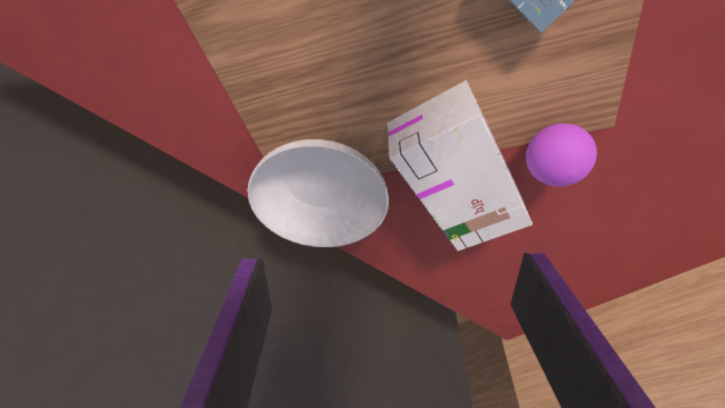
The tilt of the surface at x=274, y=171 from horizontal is 27 degrees.
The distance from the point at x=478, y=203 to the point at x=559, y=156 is 9.0 centimetres.
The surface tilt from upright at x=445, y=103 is 0 degrees.
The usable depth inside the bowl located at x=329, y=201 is 3.7 centimetres.
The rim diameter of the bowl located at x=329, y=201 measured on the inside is 16.3 centimetres.
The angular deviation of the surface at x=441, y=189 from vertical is 90 degrees.
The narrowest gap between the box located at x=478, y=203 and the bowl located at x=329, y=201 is 3.0 centimetres.
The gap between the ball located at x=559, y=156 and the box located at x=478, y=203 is 2.0 centimetres.
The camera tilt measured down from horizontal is 46 degrees.
